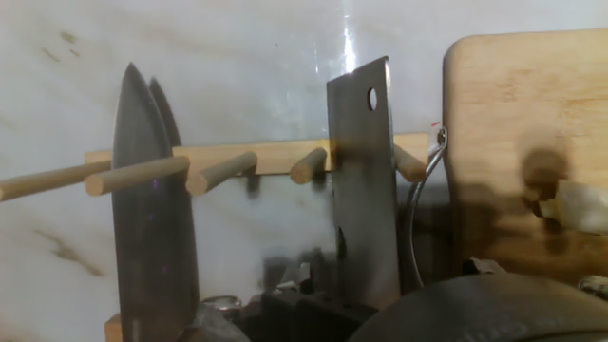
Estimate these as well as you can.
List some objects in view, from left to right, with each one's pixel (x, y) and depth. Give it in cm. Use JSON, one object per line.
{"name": "wooden peg rack", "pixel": [91, 180], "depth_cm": 17.2}
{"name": "large kitchen knife", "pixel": [156, 256], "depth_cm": 25.4}
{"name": "large kitchen knife", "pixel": [184, 222], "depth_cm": 27.6}
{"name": "large kitchen knife", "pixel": [361, 142], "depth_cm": 20.7}
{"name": "curved metal handle", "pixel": [416, 189], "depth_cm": 27.0}
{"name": "wooden cutting board", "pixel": [524, 113], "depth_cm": 24.4}
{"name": "white plastic piece", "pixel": [582, 207], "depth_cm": 22.7}

